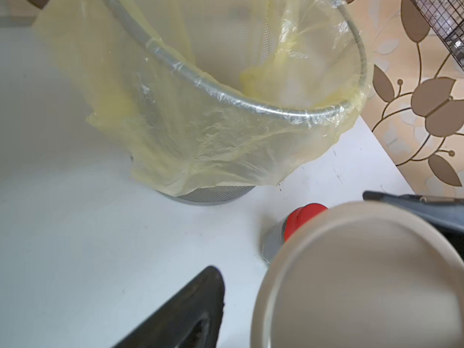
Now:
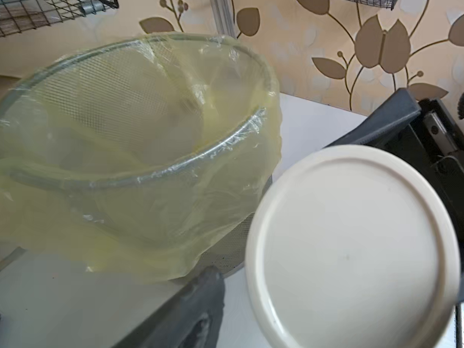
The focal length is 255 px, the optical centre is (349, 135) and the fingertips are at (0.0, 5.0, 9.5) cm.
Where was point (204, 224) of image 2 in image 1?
[227, 164]
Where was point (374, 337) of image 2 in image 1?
out of view
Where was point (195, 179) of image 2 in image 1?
[264, 131]
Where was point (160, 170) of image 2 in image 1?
[245, 101]
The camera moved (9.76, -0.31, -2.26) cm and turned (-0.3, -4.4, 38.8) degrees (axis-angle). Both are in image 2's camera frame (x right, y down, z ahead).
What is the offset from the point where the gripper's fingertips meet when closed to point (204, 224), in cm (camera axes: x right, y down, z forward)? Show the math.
Match in image 1: (227, 164)
Lens distortion: small
Corrected for the turn = (227, 164) rotated by (0.3, 4.4, -38.8) degrees = (292, 224)
Shift in x = 292 - 204 = 88 px
Pixels from centre = 292 - 349 = -57 px
Depth = (focal length · move right - pixels from centre · move ahead) / shift = (255 · 9.76 - (-57) · (-2.26)) / 88 = (2488.8 - 128.82) / 88 = 2359.98 / 88 = 26.8 cm
Right of the camera ≈ -15.2 cm
Down from the camera ≈ 8.7 cm
Offset = (right, down, depth) - fingertips = (-15.2, 8.7, 26.8) - (0.0, 5.0, 9.5) = (-15.2, 3.7, 17.3) cm
Between the fingers? no
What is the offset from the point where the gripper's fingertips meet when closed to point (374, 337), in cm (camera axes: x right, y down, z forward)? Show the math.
Match in image 1: out of view, so can't triangulate
Estimated depth ≈ 9.1 cm
Right of the camera ≈ 0.9 cm
Down from the camera ≈ 6.8 cm
Offset = (right, down, depth) - fingertips = (0.9, 6.8, 9.1) - (0.0, 5.0, 9.5) = (0.9, 1.8, -0.4) cm
Between the fingers? maybe
